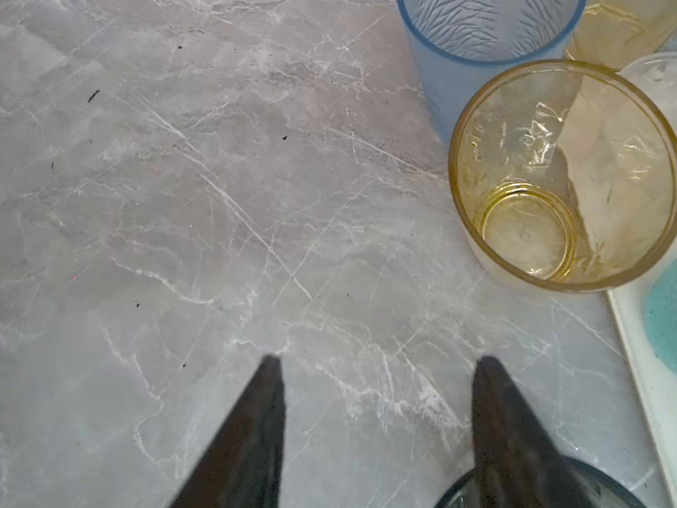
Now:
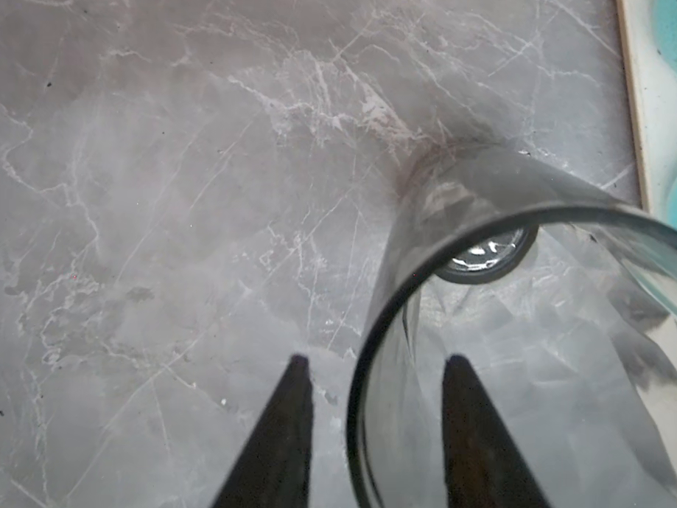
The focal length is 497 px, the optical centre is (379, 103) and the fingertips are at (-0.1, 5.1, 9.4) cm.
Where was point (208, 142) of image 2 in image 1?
[294, 422]
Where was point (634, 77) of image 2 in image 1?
[636, 377]
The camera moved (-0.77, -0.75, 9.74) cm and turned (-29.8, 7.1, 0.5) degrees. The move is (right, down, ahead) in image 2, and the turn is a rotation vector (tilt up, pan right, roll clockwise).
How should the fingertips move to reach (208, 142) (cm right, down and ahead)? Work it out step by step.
Same point in image 1: (294, 422)
Lens distortion: small
Without the rotation = (294, 422) rotated by (29.8, -7.1, -0.5) degrees = (248, 132)
Disparity in x = 248 - 208 = 40 px
Pixels from centre = 248 - 379 = -131 px
Depth = (focal length * move right - pixels from centre * move ahead) / disparity = (497 * (-0.77) - (-131) * 9.74) / 40 = (-382.69 - (-1275.94)) / 40 = 893.25 / 40 = 22.3 cm
Right of the camera = (x - centre x) * depth / focal length = (208 - 379) * 22.3 / 497 = -7.7 cm
Down from the camera = (y - centre y) * depth / focal length = (142 - 103) * 22.3 / 497 = 1.7 cm
From the fingertips = (right, down, depth) - fingertips = (-7.7, 1.7, 22.3) - (-0.1, 5.1, 9.4) = (-7.6, -3.4, 12.9) cm
Between the fingers? no
